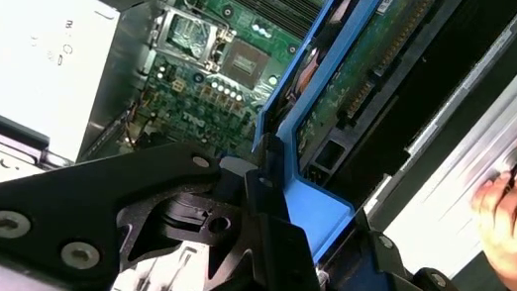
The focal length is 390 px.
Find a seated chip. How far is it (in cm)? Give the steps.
Location: (246, 61)
Edges: (226, 54), (261, 73)
Span in pixels = √((261 - 226)² + (73 - 54)²) = 40 px
True span ≈ 4.1 cm
Depth = focal length × true span / span in pixels = 390 × 4.1 / 40 = 40.0 cm
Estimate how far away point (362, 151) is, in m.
0.13
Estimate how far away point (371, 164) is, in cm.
13.2
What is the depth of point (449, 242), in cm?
57.3
